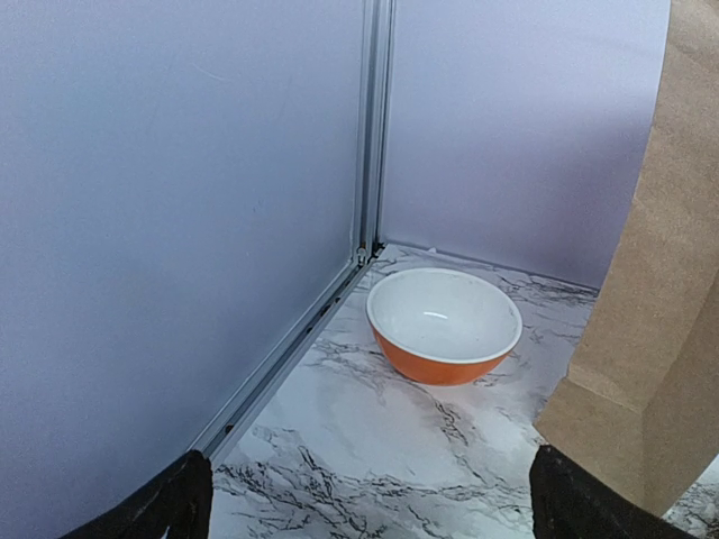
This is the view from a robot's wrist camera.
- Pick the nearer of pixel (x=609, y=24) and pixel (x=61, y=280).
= pixel (x=61, y=280)
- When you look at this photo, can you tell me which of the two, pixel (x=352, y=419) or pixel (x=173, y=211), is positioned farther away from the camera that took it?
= pixel (x=352, y=419)
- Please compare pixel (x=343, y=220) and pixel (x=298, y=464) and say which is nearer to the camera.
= pixel (x=298, y=464)
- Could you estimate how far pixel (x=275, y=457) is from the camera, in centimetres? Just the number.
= 22.2
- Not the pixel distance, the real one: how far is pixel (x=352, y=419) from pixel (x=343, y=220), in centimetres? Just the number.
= 28.5
